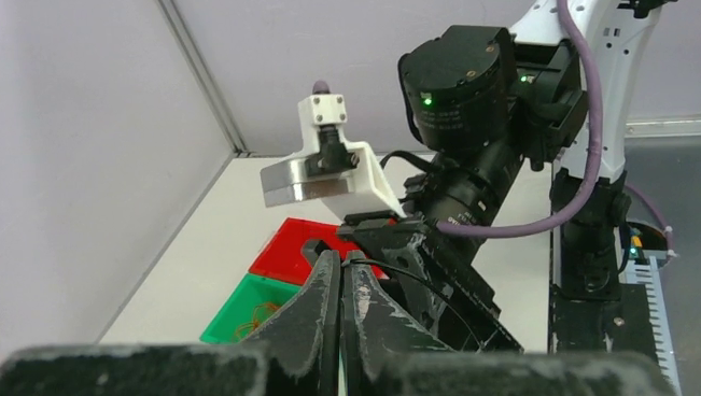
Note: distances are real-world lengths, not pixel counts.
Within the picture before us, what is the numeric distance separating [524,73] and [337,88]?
67.9cm

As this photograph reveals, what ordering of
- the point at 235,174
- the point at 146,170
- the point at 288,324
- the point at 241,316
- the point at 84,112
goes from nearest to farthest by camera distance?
the point at 288,324 < the point at 241,316 < the point at 84,112 < the point at 146,170 < the point at 235,174

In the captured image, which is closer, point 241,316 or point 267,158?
point 241,316

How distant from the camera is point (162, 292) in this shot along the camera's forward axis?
83.7cm

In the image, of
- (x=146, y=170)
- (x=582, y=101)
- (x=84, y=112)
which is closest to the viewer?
(x=582, y=101)

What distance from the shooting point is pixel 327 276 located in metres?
0.115

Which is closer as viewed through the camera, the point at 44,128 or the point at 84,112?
the point at 44,128

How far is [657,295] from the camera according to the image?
1.925ft

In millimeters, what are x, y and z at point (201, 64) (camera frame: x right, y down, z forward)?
(-330, -297, 1026)

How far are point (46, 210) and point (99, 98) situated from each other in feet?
0.711

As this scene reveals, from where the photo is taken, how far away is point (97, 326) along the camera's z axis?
0.813 metres

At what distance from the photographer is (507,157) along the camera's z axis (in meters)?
0.303

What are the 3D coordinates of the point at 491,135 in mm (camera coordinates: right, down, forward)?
(83, -37, 274)

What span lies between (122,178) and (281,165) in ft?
2.385

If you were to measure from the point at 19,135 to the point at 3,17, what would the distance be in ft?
0.557

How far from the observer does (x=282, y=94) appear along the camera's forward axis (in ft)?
3.375

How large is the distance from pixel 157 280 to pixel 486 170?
0.744 meters

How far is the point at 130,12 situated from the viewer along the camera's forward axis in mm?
873

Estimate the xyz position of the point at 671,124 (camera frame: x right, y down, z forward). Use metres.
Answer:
(0.560, -0.129, 0.806)

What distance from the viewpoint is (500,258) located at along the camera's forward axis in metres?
0.698

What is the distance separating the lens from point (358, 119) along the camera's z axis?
1017mm

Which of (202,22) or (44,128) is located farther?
(202,22)

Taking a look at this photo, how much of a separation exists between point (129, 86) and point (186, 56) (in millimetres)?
179
